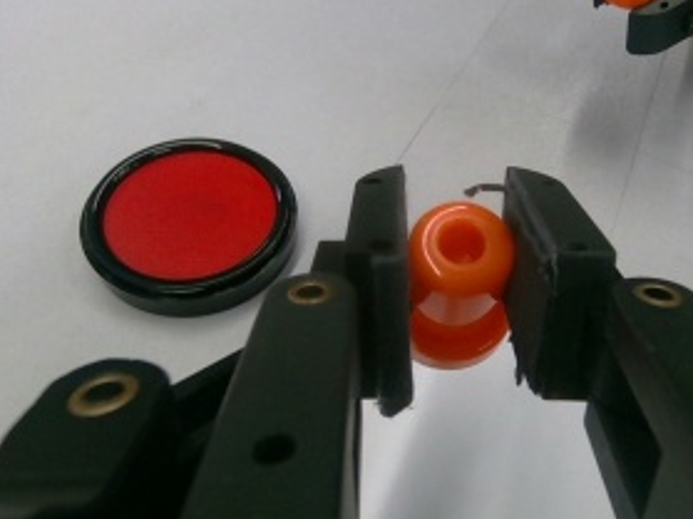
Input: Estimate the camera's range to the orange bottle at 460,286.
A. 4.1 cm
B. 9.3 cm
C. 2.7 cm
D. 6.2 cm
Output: B
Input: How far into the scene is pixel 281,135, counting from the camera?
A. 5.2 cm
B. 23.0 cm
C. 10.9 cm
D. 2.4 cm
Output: B
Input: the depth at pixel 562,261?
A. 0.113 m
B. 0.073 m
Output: B
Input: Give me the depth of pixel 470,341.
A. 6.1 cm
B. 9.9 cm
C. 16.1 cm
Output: B
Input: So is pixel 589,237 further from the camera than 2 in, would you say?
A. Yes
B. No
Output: A
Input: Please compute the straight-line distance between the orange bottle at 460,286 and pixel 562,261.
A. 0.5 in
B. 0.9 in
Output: B
